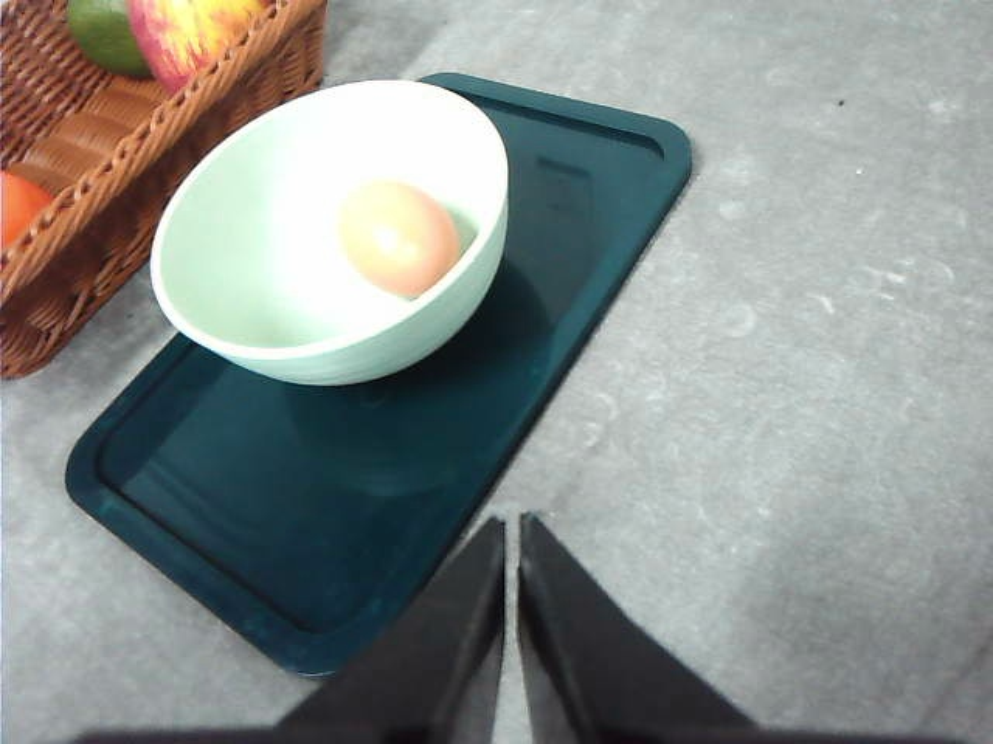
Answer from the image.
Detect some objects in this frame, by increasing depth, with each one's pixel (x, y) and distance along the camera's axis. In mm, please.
1. dark green tray: [306, 520], 253 mm
2. orange egg: [396, 234], 256 mm
3. light green bowl: [247, 264], 279 mm
4. brown wicker basket: [270, 56], 318 mm
5. orange fruit: [22, 200], 325 mm
6. red yellow apple: [176, 39], 334 mm

